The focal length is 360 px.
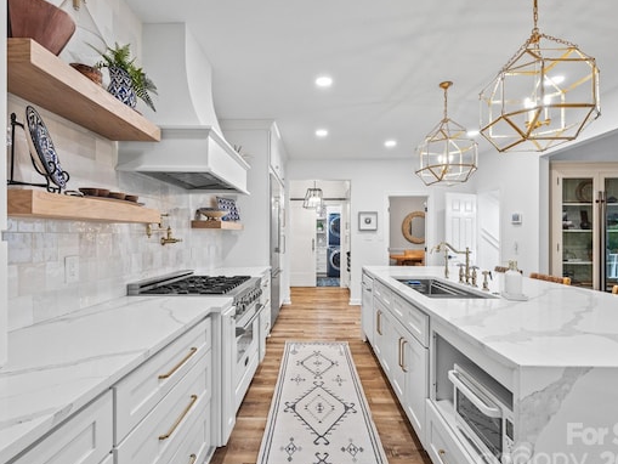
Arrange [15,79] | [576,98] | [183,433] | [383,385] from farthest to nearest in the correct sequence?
[576,98] → [383,385] → [183,433] → [15,79]

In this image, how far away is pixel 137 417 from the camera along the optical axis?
3.63 ft

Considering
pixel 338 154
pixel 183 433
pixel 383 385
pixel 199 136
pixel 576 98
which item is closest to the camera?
pixel 183 433

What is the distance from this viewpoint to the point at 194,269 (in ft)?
10.8

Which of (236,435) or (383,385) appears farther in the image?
(383,385)

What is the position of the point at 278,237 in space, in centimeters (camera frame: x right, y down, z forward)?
(-43, 8, 509)

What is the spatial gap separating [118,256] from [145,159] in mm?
584

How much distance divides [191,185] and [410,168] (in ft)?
15.7

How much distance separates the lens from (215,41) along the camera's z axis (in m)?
2.60

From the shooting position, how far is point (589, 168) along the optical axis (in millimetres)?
4812

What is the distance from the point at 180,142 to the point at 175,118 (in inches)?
8.7

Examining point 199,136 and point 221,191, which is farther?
point 221,191

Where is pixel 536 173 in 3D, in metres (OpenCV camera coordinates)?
(3.05, -0.79, 4.89)

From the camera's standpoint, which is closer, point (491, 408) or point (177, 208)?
point (491, 408)

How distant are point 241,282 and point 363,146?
12.3 feet

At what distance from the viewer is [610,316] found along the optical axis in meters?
1.65

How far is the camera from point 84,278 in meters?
1.75

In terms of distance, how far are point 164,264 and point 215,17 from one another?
1722mm

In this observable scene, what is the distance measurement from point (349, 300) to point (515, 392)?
582 centimetres

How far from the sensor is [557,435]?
105 centimetres

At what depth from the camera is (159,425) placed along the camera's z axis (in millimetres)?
1265

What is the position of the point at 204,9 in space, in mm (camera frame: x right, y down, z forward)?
(-646, -1376, 2220)

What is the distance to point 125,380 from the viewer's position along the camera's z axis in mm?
1031
